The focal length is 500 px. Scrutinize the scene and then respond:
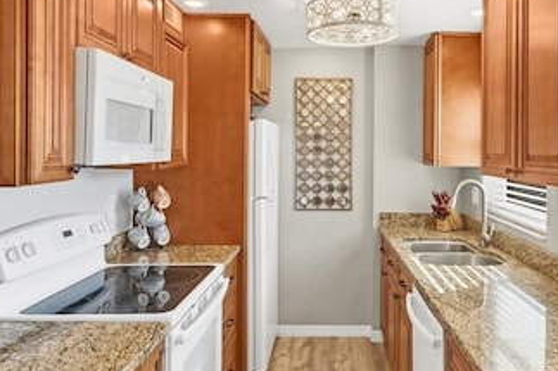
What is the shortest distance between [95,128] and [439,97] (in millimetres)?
2384

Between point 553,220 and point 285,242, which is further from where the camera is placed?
point 285,242

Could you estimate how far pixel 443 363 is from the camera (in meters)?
1.80

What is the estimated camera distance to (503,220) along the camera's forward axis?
9.77ft

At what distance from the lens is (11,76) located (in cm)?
157

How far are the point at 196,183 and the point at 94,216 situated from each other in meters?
0.80

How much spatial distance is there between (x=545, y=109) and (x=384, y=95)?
2364 mm

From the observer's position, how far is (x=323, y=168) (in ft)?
13.6

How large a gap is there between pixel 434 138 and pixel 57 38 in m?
2.55

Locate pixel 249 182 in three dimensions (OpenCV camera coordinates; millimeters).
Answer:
(-172, -30, 3232)

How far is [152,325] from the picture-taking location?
70.1 inches

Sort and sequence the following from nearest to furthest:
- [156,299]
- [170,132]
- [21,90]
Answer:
[21,90]
[156,299]
[170,132]

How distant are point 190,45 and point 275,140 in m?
0.92

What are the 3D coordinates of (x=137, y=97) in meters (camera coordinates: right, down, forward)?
(-0.58, -0.38, 2.17)

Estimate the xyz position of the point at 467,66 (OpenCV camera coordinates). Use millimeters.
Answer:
(1338, -845, 3384)

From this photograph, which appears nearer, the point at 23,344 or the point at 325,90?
the point at 23,344

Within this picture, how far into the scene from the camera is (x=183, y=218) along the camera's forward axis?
3.25m

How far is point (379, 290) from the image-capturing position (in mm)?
4073

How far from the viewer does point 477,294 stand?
2.03 metres

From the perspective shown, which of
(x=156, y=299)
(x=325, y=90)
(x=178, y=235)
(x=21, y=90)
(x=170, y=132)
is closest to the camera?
(x=21, y=90)

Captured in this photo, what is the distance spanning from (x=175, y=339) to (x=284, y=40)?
8.46 feet

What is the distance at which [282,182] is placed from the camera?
165 inches

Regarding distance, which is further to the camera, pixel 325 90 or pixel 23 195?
pixel 325 90
